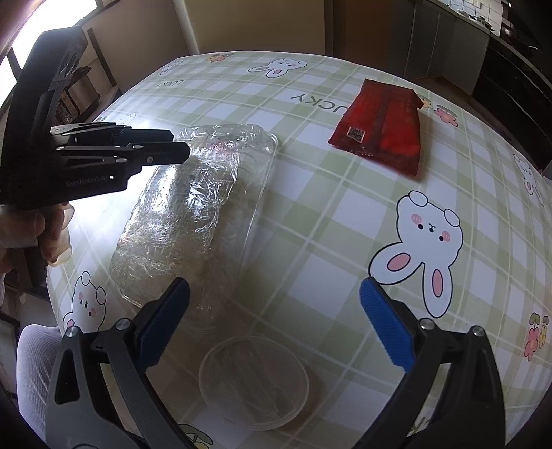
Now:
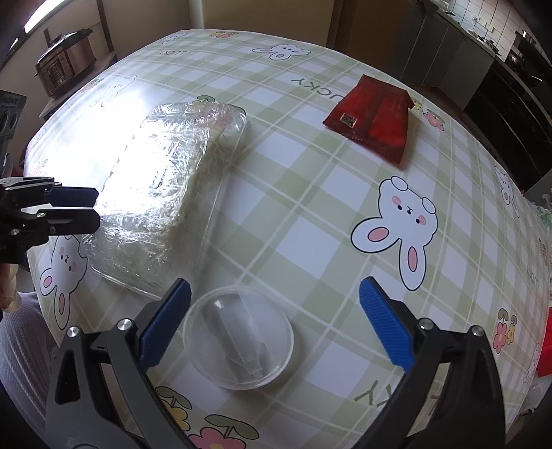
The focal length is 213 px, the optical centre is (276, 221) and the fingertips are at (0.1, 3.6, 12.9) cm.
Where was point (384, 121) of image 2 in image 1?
[394, 129]
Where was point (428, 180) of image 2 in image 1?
[449, 188]
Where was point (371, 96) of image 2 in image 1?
[376, 103]
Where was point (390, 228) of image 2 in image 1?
[411, 252]
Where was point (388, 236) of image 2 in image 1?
[410, 262]
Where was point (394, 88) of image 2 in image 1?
[399, 88]
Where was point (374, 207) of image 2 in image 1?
[392, 231]
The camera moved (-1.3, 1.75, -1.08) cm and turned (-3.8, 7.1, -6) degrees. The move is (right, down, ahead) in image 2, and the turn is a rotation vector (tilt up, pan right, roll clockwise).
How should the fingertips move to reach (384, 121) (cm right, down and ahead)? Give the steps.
In image 1: (394, 129)
Lens distortion: too large to triangulate
Depth by eye ≈ 18.9 cm
Right of the camera ≈ 11.7 cm
Down from the camera ≈ -10.8 cm
Offset = (right, down, depth) − fingertips = (11.7, -10.8, 18.9) − (0.1, 3.6, 12.9) = (11.6, -14.4, 6.0) cm
If I closed now, would that point be between the fingertips? no
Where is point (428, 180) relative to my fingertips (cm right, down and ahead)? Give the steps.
In image 1: (449, 188)
Lens distortion: too large to triangulate
Depth by eye ≈ 17.8 cm
Right of the camera ≈ 15.9 cm
Down from the camera ≈ -4.3 cm
Offset = (right, down, depth) − fingertips = (15.9, -4.3, 17.8) − (0.1, 3.6, 12.9) = (15.8, -7.9, 4.9) cm
If I closed now, would that point be between the fingertips? no
